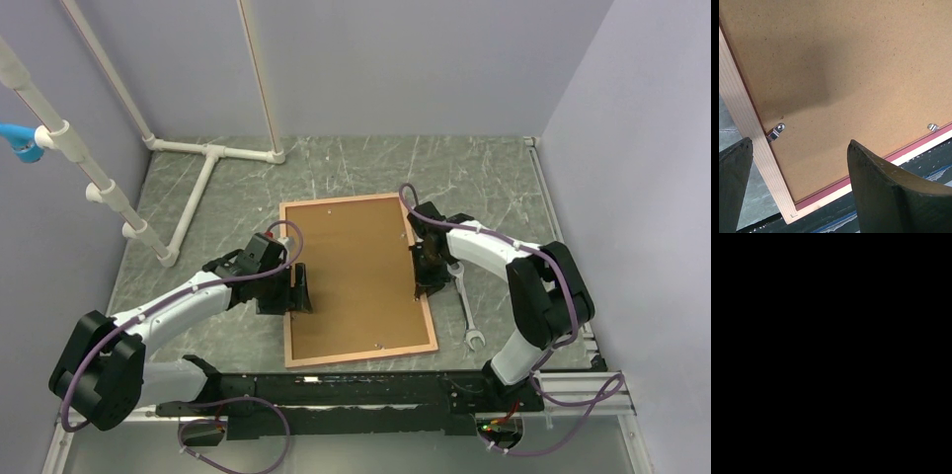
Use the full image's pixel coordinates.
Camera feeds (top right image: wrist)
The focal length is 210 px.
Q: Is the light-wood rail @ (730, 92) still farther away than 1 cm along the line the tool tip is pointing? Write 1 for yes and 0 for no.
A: 1
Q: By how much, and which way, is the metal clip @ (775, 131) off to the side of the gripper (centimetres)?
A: 2.1 left
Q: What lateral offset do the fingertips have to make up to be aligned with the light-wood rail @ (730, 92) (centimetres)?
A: 4.7 left
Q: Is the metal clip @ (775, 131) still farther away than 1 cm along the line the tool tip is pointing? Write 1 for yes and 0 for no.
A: 1
